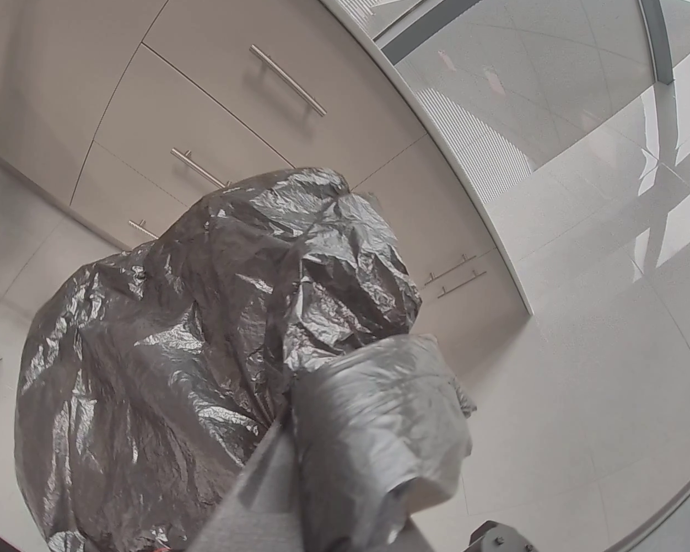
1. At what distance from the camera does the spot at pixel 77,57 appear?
Its depth is about 26.6cm.
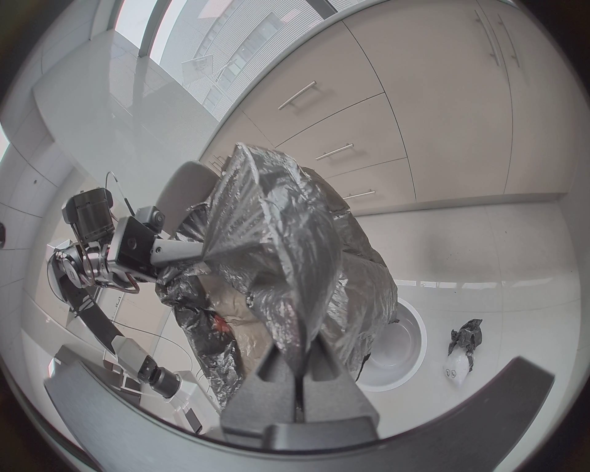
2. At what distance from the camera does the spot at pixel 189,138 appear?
Its depth is about 100.5cm.
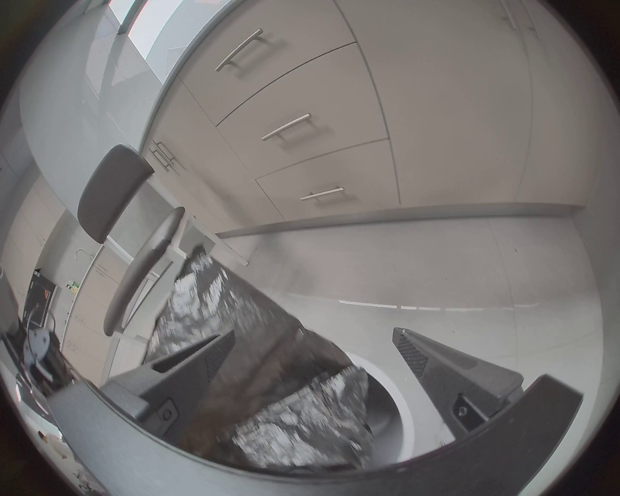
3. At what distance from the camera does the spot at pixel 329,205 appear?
Its depth is about 56.8cm.
